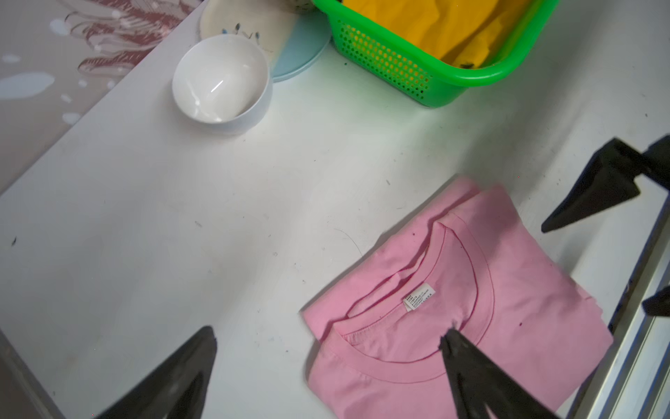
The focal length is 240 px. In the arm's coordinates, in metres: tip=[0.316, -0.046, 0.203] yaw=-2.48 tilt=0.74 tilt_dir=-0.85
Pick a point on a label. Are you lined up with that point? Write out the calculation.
Label: pixel (424, 291)
Where the gripper would land if lowered vertically: (341, 297)
Error right in the image ≈ 0.095 m
Error up in the image ≈ 0.007 m
Image right, in the arm's axes = (cos(yaw), sin(yaw)) = (cos(-2.48), sin(-2.48)) = (-0.789, -0.614)
Image up, in the arm's axes = (-sin(yaw), cos(yaw)) = (0.614, -0.789)
Move = error right × image right + error up × image up = 0.095 × (-0.789, -0.614) + 0.007 × (0.614, -0.789) = (-0.071, -0.064) m
New position = tip + move = (0.316, -0.046) + (-0.071, -0.064) = (0.245, -0.110) m
Distance to move = √((-0.071)² + (-0.064)²) = 0.096 m
Lined up (within 0.02 m)? 0.096 ≥ 0.02, so no
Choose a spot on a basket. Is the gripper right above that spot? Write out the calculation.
Basket: pixel (361, 48)
Where the gripper would land if lowered vertically: (341, 297)
Error right in the image ≈ 0.031 m
Error up in the image ≈ 0.289 m
Image right, in the arm's axes = (cos(yaw), sin(yaw)) = (cos(-2.48), sin(-2.48)) = (-0.789, -0.614)
Image up, in the arm's axes = (-sin(yaw), cos(yaw)) = (0.614, -0.789)
Move = error right × image right + error up × image up = 0.031 × (-0.789, -0.614) + 0.289 × (0.614, -0.789) = (0.153, -0.247) m
New position = tip + move = (0.316, -0.046) + (0.153, -0.247) = (0.469, -0.293) m
Distance to move = √(0.153² + (-0.247)²) = 0.291 m
Lined up (within 0.02 m)? 0.291 ≥ 0.02, so no
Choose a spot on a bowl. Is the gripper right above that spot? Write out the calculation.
Bowl: pixel (222, 80)
Where the gripper would land if lowered vertically: (341, 297)
Error right in the image ≈ -0.155 m
Error up in the image ≈ 0.257 m
Image right, in the arm's axes = (cos(yaw), sin(yaw)) = (cos(-2.48), sin(-2.48)) = (-0.789, -0.614)
Image up, in the arm's axes = (-sin(yaw), cos(yaw)) = (0.614, -0.789)
Move = error right × image right + error up × image up = -0.155 × (-0.789, -0.614) + 0.257 × (0.614, -0.789) = (0.280, -0.108) m
New position = tip + move = (0.316, -0.046) + (0.280, -0.108) = (0.596, -0.154) m
Distance to move = √(0.280² + (-0.108)²) = 0.300 m
Lined up (within 0.02 m)? 0.300 ≥ 0.02, so no
